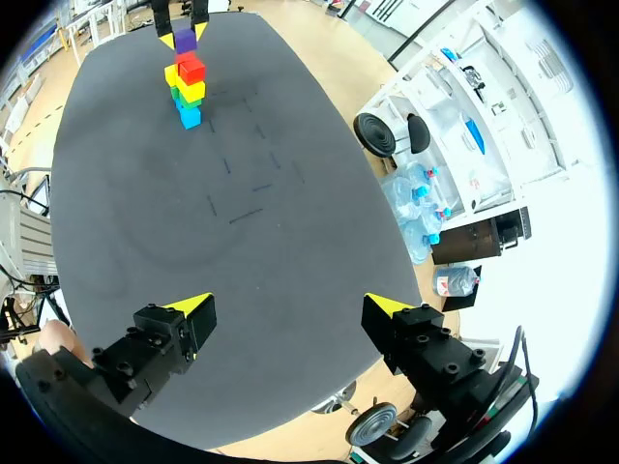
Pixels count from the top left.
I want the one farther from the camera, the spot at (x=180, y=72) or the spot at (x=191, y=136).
It would be the spot at (x=191, y=136).
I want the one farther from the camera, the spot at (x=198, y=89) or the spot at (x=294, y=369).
It would be the spot at (x=294, y=369).
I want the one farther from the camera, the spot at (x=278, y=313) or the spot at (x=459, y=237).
It would be the spot at (x=459, y=237).
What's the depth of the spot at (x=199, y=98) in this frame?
Depth: 9.9 inches.
